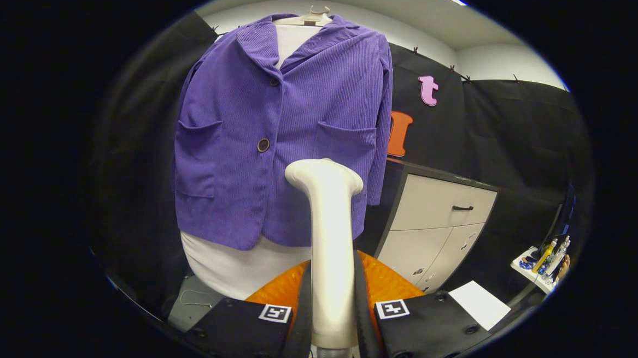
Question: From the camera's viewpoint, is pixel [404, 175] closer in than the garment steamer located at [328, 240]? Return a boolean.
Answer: false

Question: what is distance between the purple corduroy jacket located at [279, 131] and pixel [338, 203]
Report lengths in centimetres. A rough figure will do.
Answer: about 18 centimetres

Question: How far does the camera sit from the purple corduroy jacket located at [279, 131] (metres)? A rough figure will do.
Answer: about 0.26 metres

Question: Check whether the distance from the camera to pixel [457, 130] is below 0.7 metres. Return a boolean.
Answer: false

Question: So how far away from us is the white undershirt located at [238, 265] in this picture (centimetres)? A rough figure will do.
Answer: about 30 centimetres

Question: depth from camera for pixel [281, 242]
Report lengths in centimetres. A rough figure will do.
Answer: about 30 centimetres

